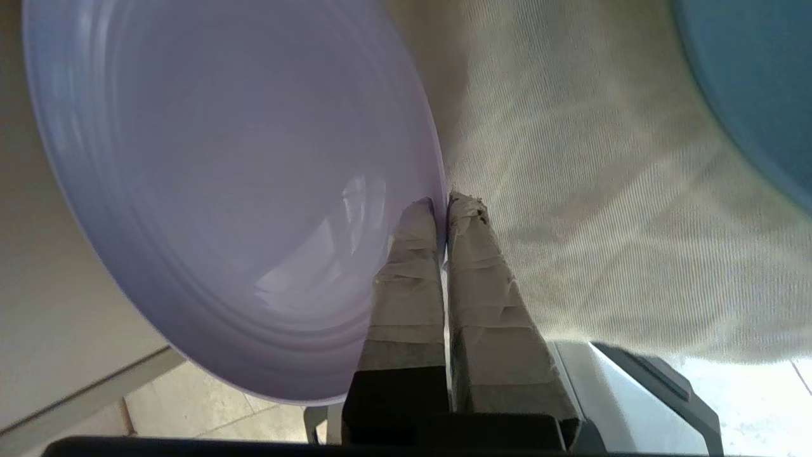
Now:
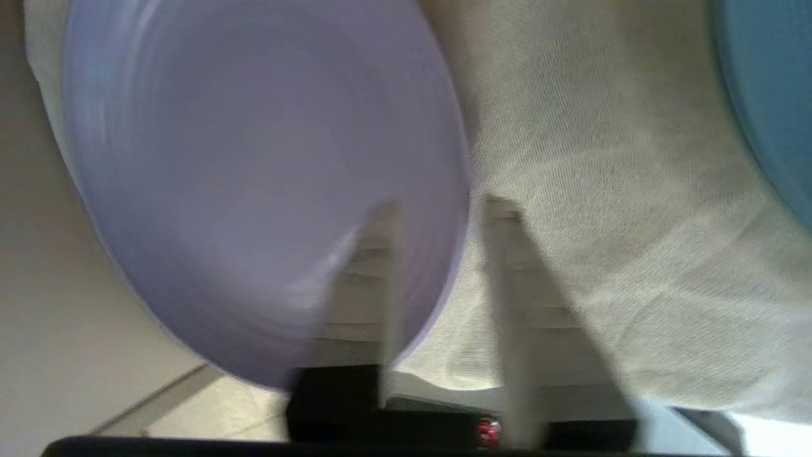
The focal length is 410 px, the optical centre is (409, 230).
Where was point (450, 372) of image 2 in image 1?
hidden
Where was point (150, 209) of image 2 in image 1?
[152, 168]
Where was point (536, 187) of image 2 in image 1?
[518, 141]
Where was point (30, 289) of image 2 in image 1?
[31, 244]
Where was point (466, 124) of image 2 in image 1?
[455, 81]
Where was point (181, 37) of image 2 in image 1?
[189, 0]
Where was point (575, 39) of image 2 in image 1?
[554, 0]
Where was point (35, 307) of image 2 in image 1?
[36, 262]
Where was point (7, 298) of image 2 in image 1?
[10, 252]
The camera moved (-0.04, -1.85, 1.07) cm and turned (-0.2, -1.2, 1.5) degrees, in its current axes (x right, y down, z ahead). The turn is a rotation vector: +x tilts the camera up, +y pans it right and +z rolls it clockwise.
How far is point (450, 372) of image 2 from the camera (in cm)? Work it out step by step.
In image 1: hidden, so can't triangulate
Estimated depth ≈ 17.3 cm
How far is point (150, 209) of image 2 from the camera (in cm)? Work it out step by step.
In image 1: (152, 168)
Lens distortion: small
With the camera's turn undone = (152, 168) rotated by (0.2, 1.2, -1.5) degrees = (162, 174)
Disparity in y = 174 − 209 = -35 px
Pixels from centre = 174 − 230 = -56 px
Depth = (focal length × move down − pixels from centre × move ahead) / disparity = (410 × (-1.85) − (-56) × 1.07) / (-35) = (-758.5 − (-59.92)) / (-35) = -698.58 / (-35) = 20.0 cm
